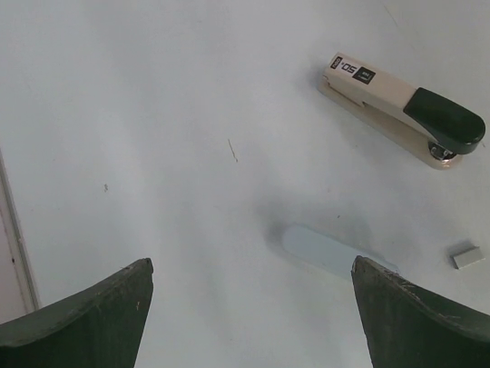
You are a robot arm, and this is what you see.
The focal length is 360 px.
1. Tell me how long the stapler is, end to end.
I'd guess 5.6 inches.
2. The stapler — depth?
Around 11.1 inches.
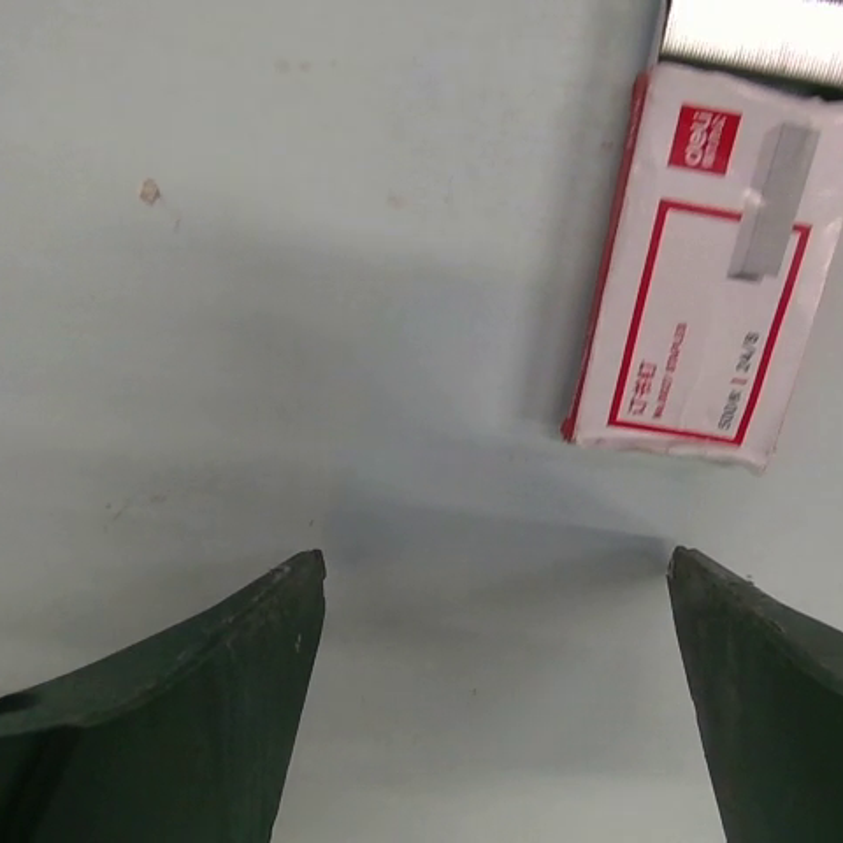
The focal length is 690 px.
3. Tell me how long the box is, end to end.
I'd guess 2.6 inches.
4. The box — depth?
Around 4.4 inches.
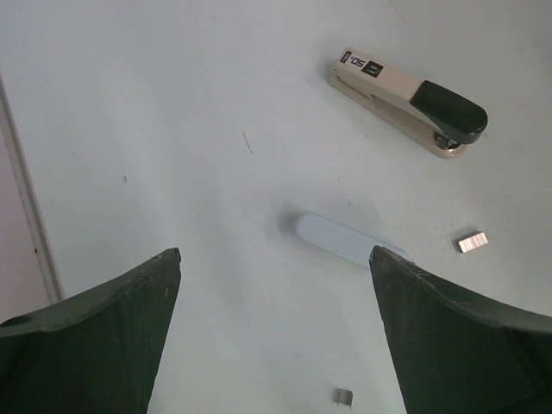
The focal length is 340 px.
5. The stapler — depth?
Around 11.0 inches.
